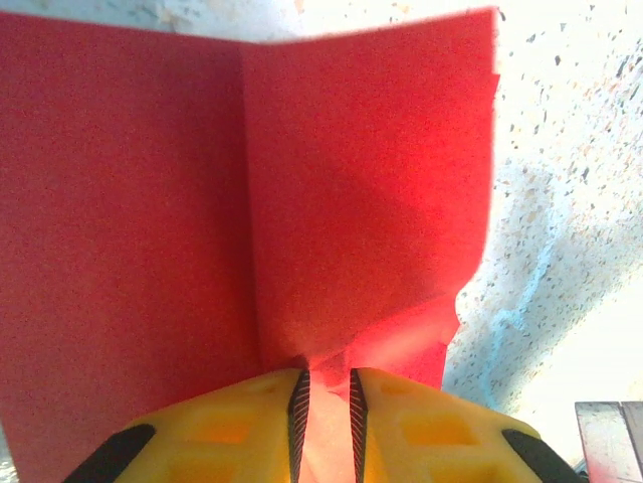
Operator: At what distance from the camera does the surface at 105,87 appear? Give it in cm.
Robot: 4.9 centimetres
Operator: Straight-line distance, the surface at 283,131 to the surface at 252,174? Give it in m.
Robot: 0.009 metres
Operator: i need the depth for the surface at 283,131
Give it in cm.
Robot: 6.4 centimetres
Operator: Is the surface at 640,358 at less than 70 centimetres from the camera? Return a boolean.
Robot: True
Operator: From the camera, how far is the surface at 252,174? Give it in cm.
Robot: 6.4 centimetres
